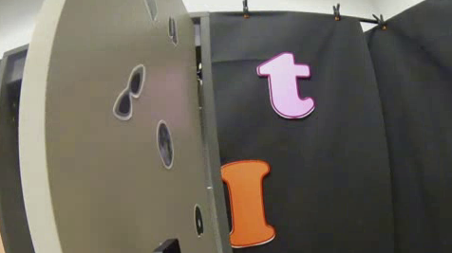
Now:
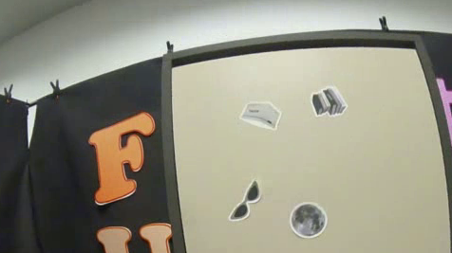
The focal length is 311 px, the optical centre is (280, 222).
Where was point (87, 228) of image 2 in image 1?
out of view
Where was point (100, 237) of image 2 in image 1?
out of view
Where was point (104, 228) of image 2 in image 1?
out of view
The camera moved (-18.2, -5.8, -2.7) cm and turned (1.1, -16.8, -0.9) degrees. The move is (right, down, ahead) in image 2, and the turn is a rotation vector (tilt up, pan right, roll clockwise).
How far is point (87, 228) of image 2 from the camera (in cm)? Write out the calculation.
Same point in image 1: out of view, so can't triangulate
Estimated depth ≈ 98.2 cm
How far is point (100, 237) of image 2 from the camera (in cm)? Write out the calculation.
Same point in image 1: out of view, so can't triangulate
Estimated depth ≈ 97.9 cm
